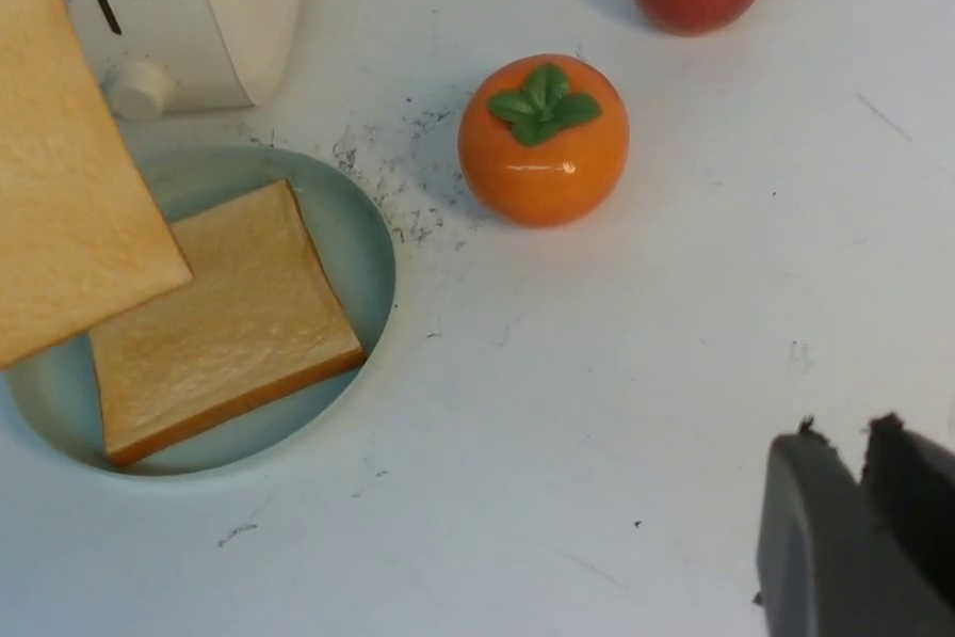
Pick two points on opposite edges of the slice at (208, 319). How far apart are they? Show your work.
Physical size ~ 10.7 cm
Opposite edges: (95, 368), (322, 271)
Apparent size = sqrt((322 - 95)**2 + (368 - 271)**2) = 247 px
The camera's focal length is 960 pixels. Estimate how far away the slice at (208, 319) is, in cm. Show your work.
Depth = focal length * physical size / apparent size = 960 * 10.7 / 247 = 41.6 cm
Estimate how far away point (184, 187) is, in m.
0.51
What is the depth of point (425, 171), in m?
0.51
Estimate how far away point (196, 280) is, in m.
0.45
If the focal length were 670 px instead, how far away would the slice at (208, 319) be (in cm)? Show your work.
Depth = focal length * physical size / apparent size = 670 * 10.7 / 247 = 29.0 cm
